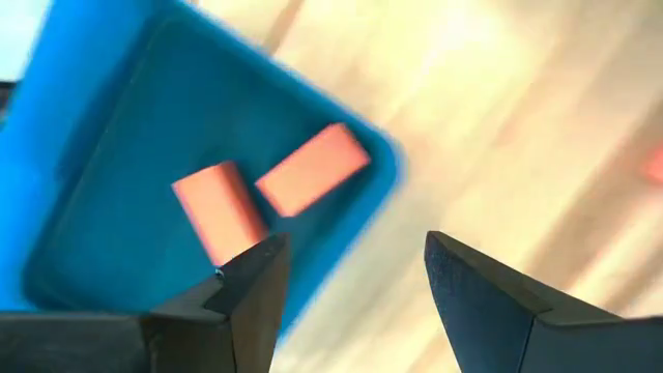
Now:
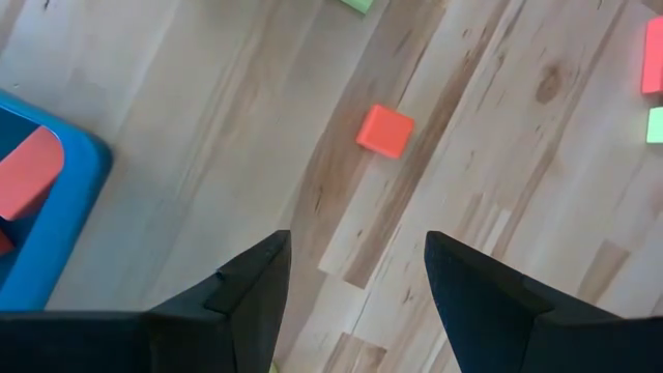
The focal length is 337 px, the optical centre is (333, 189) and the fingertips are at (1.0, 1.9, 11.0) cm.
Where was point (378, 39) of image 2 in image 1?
out of view
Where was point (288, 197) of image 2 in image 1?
[548, 224]
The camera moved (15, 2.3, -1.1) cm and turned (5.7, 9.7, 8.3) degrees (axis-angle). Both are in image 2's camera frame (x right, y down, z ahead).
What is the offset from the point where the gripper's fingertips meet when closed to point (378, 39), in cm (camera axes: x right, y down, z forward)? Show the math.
Same point in image 1: out of view, so can't triangulate
Depth by eye ≈ 26.2 cm
Right of the camera = (x - centre x) × depth / focal length = (378 - 333) × 26.2 / 337 = 3.5 cm
Down from the camera = (y - centre y) × depth / focal length = (39 - 189) × 26.2 / 337 = -11.7 cm
Offset = (right, down, depth) - fingertips = (3.5, -11.7, 26.2) - (1.0, 1.9, 11.0) = (2.5, -13.6, 15.2) cm
Between the fingers? no
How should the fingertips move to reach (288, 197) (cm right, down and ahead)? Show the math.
Same point in image 1: (548, 224)
Lens distortion: small
With the camera's turn undone = (548, 224) rotated by (-5.7, -9.7, -8.3) degrees = (482, 228)
Parallax in x = 482 - 288 = 194 px
Pixels from centre = 482 - 333 = 149 px
Depth = (focal length × move right - pixels from centre × move ahead) / parallax = (337 × 15 - 149 × (-1.1)) / 194 = (5055 - (-163.9)) / 194 = 5218.9 / 194 = 26.9 cm
Right of the camera = (x - centre x) × depth / focal length = (288 - 333) × 26.9 / 337 = -3.6 cm
Down from the camera = (y - centre y) × depth / focal length = (197 - 189) × 26.9 / 337 = 0.6 cm
Offset = (right, down, depth) - fingertips = (-3.6, 0.6, 26.9) - (1.0, 1.9, 11.0) = (-4.6, -1.3, 15.9) cm
Between the fingers? no
